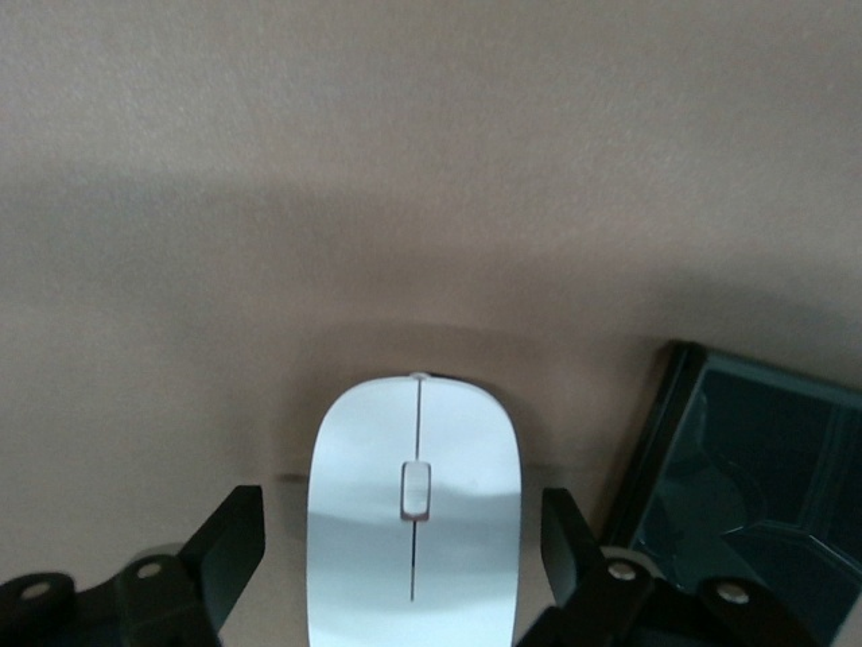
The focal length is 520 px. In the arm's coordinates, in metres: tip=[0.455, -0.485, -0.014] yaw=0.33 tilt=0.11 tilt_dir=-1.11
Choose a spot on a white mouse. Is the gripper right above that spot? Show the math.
White mouse: pixel (415, 519)
Where the gripper would land: (402, 526)
Error right in the picture ~ 0.005 m
Error up in the picture ~ 0.021 m
Picture right, in the arm's axes = (cos(yaw), sin(yaw)) = (cos(0.33), sin(0.33)) = (0.946, 0.324)
Picture up, in the arm's axes = (-sin(yaw), cos(yaw)) = (-0.324, 0.946)
Move = error right * picture right + error up * picture up = 0.005 * (0.946, 0.324) + 0.021 * (-0.324, 0.946) = (-0.002, 0.021) m
Target = tip + move = (0.455, -0.485) + (-0.002, 0.021) = (0.453, -0.464) m
Distance to move = sqrt((-0.002)**2 + 0.021**2) = 0.021 m
Lined up (within 0.02 m)? 0.021 >= 0.02, so no
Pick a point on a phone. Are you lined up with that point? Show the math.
Phone: pixel (756, 487)
Where the gripper would land: (402, 526)
Error right in the picture ~ 0.098 m
Error up in the picture ~ 0.021 m
Picture right, in the arm's axes = (cos(yaw), sin(yaw)) = (cos(0.33), sin(0.33)) = (0.946, 0.324)
Picture up, in the arm's axes = (-sin(yaw), cos(yaw)) = (-0.324, 0.946)
Move = error right * picture right + error up * picture up = 0.098 * (0.946, 0.324) + 0.021 * (-0.324, 0.946) = (0.086, 0.052) m
Target = tip + move = (0.455, -0.485) + (0.086, 0.052) = (0.541, -0.433) m
Distance to move = sqrt(0.086**2 + 0.052**2) = 0.100 m
Lined up (within 0.02 m)? 0.100 >= 0.02, so no
